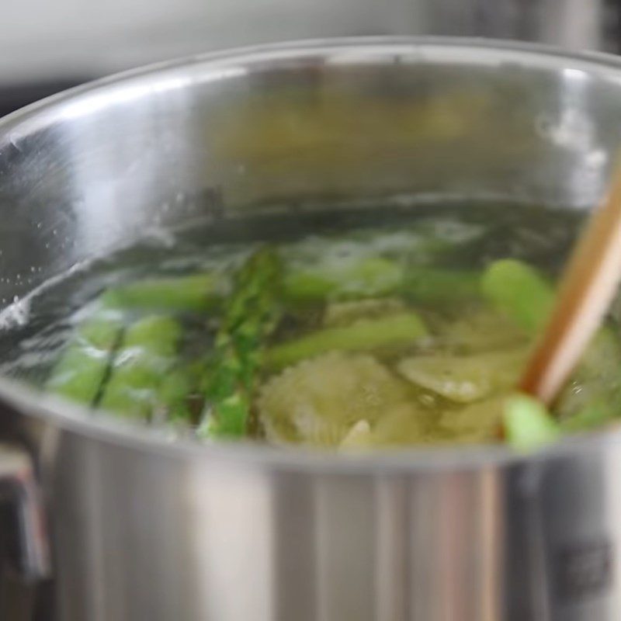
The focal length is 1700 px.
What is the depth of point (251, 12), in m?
0.657
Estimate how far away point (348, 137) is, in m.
0.517
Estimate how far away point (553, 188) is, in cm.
51.8
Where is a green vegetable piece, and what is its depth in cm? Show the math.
Pixel: (242, 345)
Endpoints: (217, 436), (267, 247)
Size in pixels = sqrt((267 - 217)**2 + (436 - 247)**2) = 196 px
Actual size ~ 5.5 cm
Distance = focal length * actual size / size in pixels = 1700 * 5.5 / 196 = 47.7 cm
